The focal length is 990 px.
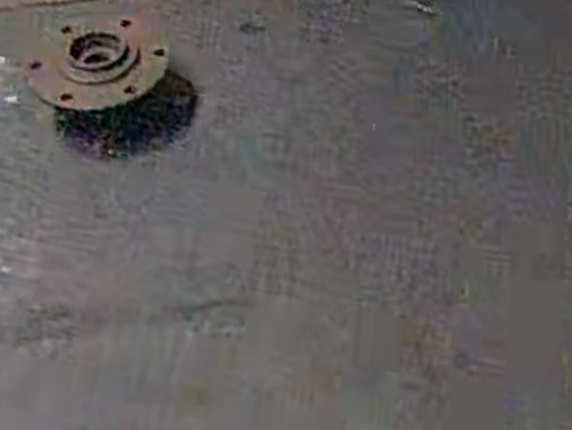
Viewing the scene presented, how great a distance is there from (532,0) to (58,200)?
73.3 cm

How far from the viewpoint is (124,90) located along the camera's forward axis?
1147mm

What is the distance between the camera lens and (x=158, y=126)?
115.5 centimetres

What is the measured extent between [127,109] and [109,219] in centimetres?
13.6

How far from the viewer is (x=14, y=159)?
1108mm

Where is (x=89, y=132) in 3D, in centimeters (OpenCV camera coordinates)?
(-22.0, -9.4, 111.3)

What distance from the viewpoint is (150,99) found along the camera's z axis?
3.802ft

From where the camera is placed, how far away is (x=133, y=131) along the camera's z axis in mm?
1139

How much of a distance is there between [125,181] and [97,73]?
0.461 ft

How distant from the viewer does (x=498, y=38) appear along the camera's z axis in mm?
1382

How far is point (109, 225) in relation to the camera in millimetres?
1085

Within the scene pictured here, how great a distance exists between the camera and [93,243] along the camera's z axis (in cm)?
106.3

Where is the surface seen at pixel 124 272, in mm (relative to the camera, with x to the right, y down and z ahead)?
(-165, 57, 1028)

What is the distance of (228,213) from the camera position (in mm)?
1163

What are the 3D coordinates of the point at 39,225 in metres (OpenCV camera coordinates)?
(-0.260, 0.009, 1.061)
